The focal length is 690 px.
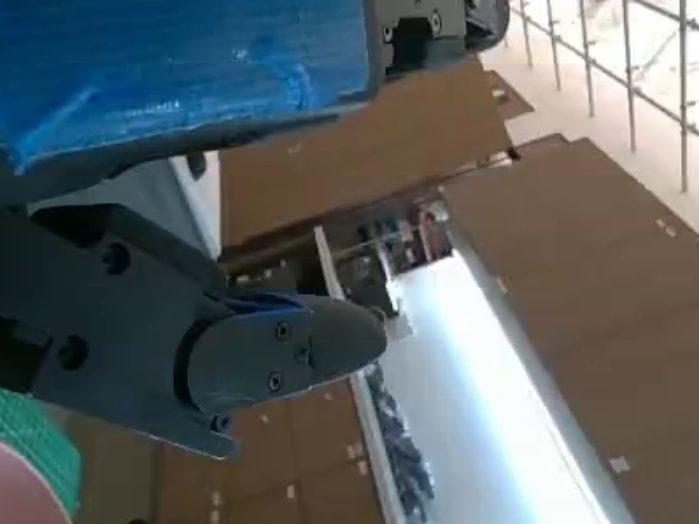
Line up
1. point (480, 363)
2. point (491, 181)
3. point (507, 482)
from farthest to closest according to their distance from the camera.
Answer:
point (491, 181) > point (480, 363) > point (507, 482)

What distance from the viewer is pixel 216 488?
101.74 inches

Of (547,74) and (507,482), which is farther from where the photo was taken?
(547,74)

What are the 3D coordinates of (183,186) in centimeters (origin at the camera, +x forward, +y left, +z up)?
(104.9, 25.0, 11.5)

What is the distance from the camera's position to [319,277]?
3611 mm

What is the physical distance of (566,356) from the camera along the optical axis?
2.66 metres

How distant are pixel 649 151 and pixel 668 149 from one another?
0.16 meters

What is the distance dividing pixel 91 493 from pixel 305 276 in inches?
65.71

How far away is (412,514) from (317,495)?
1.381 ft

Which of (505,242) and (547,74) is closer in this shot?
(505,242)

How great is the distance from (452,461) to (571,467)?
522mm

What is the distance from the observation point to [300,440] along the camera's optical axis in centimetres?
267.0

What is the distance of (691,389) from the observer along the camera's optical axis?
2.37m

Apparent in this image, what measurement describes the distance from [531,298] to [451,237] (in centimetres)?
81.9

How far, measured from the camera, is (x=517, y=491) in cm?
263.1

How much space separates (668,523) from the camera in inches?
80.31

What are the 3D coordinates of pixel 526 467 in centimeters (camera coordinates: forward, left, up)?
(269.9, -69.8, -80.5)

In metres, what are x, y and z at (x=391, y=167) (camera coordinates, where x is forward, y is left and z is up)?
(3.941, -0.245, 0.547)

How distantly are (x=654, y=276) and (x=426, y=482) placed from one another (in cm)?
129.0

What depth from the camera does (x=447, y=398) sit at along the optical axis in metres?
3.05

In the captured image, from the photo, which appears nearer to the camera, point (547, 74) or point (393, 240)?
point (393, 240)

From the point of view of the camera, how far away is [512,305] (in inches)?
116.02

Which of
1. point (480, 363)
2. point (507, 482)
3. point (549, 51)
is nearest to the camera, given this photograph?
point (507, 482)
